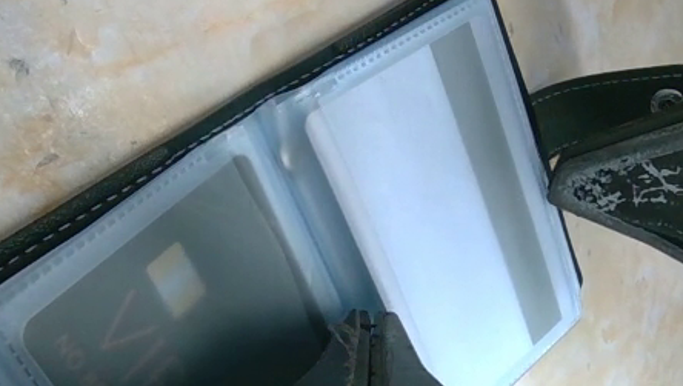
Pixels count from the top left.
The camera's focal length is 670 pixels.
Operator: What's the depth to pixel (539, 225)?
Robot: Around 172mm.
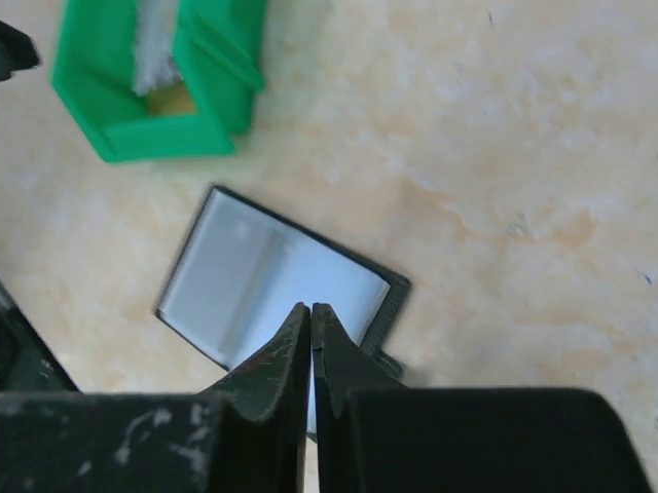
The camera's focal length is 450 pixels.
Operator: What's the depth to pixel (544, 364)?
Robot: Around 206mm.
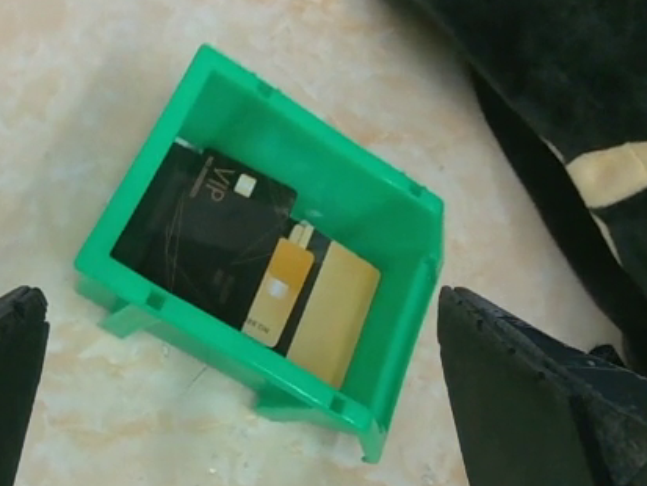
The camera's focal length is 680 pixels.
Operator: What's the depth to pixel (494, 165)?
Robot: Around 479mm.
